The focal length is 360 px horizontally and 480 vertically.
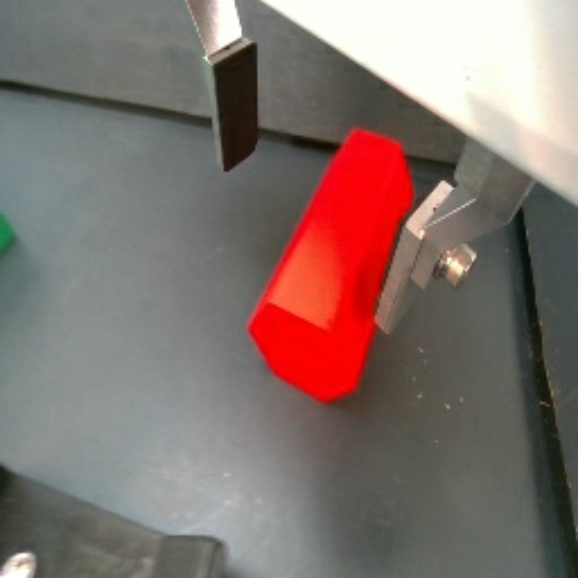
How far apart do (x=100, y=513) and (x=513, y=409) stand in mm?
181

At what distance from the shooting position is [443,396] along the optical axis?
0.164 metres

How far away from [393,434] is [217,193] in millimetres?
158

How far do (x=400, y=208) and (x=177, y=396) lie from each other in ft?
0.436

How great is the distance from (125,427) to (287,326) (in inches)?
3.37

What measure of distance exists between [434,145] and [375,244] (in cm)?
11.0

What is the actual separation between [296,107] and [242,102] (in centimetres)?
10.8

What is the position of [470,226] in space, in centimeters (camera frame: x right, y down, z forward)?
(5.2, -1.3, 9.7)

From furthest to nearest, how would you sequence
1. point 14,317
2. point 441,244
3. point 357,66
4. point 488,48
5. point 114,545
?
1. point 357,66
2. point 14,317
3. point 114,545
4. point 441,244
5. point 488,48

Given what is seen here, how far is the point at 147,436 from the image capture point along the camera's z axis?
0.523ft

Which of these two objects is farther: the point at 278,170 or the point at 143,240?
the point at 278,170

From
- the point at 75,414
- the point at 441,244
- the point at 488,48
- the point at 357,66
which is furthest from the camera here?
the point at 357,66

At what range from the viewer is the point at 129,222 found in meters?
0.227

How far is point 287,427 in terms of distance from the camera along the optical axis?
160 millimetres

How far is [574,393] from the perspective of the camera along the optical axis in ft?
0.478

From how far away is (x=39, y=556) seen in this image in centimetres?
13.1

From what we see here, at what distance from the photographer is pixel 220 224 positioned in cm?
22.4

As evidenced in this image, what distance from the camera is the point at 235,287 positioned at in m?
0.199

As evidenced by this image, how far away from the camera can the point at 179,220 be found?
22.7 cm

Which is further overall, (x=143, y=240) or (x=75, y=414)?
(x=143, y=240)

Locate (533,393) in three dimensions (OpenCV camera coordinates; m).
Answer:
(0.117, 0.036, 0.163)

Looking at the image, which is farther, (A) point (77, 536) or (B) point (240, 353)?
(B) point (240, 353)

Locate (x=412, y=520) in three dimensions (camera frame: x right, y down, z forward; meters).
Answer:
(0.052, 0.068, 0.140)
